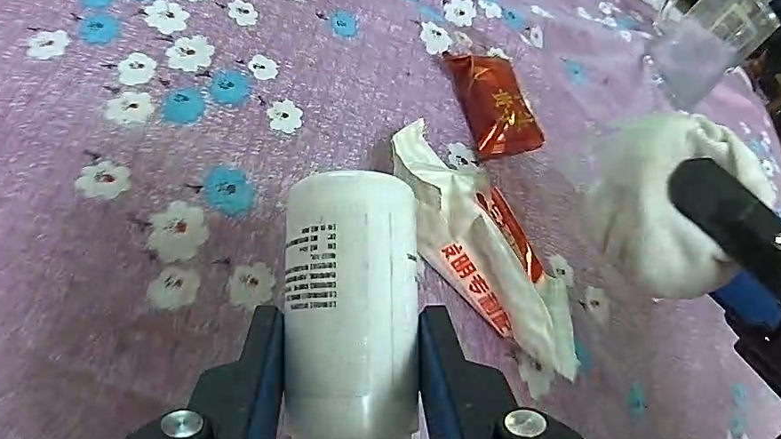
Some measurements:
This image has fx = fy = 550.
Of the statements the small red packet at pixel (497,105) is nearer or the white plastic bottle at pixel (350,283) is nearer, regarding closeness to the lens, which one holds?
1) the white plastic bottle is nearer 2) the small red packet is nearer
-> 1) the white plastic bottle is nearer
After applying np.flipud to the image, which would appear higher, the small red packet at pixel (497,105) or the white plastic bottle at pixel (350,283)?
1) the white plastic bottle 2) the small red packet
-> 1) the white plastic bottle
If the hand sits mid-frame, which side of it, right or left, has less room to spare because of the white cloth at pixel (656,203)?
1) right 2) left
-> 1) right
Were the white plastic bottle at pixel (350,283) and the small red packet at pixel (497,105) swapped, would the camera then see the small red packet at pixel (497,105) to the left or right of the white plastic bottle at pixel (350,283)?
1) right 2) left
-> 2) left
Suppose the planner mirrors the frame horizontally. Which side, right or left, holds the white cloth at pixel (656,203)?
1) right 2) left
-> 2) left
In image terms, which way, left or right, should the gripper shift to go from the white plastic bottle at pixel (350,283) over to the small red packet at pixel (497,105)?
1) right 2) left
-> 1) right
